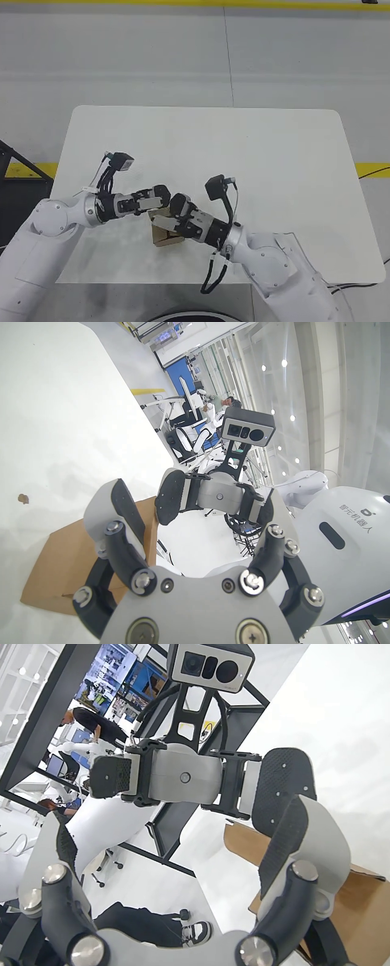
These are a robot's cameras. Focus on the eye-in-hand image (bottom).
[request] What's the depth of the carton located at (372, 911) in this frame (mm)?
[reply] It's 168 millimetres away.
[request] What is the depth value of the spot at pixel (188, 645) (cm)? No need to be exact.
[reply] Approximately 17 centimetres.
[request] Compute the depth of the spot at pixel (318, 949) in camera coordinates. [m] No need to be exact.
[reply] Depth: 0.08 metres.
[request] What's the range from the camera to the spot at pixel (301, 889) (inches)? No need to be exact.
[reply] Somewhere near 3 inches.
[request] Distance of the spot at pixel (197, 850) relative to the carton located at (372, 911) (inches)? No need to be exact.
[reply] It comes to 13 inches.
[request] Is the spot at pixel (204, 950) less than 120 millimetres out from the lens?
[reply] Yes
